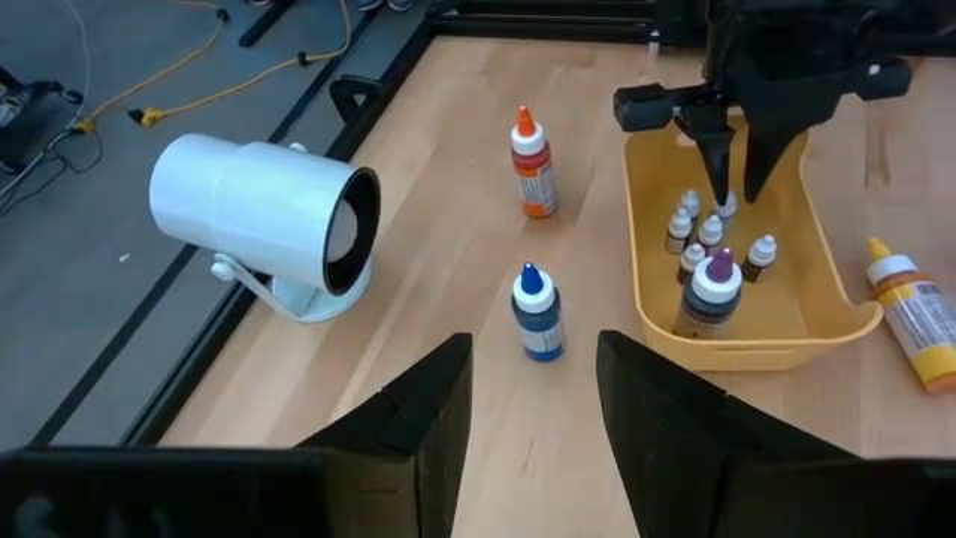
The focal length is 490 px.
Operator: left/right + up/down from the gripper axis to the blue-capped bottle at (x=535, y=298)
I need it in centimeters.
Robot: 2.4 cm to the right and 7.0 cm down
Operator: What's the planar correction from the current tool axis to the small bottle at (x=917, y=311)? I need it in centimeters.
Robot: 28.9 cm to the right and 8.2 cm down
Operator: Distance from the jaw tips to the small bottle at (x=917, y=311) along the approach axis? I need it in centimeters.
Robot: 20.6 cm
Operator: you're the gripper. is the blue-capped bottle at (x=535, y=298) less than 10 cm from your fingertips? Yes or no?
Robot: no
